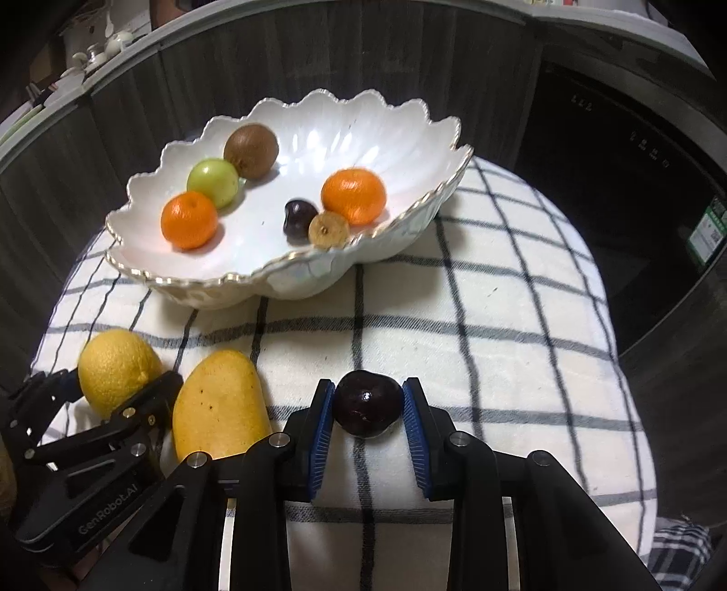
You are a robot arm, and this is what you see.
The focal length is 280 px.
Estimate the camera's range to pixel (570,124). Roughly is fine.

Estimated at 36 centimetres.

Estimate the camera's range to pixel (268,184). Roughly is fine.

Estimated at 24 centimetres.

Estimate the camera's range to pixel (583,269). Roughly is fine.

Estimated at 19 centimetres.

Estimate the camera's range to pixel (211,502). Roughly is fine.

Estimated at 5 centimetres.

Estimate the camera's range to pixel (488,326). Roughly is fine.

Estimated at 16 centimetres.

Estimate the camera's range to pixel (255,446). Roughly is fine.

Estimated at 7 centimetres.

